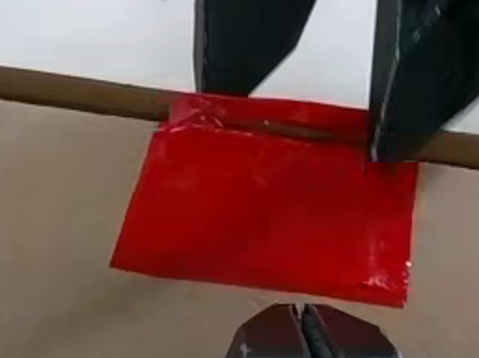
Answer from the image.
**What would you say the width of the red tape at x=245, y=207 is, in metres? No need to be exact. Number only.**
0.05

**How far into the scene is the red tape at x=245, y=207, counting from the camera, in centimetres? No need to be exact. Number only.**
12

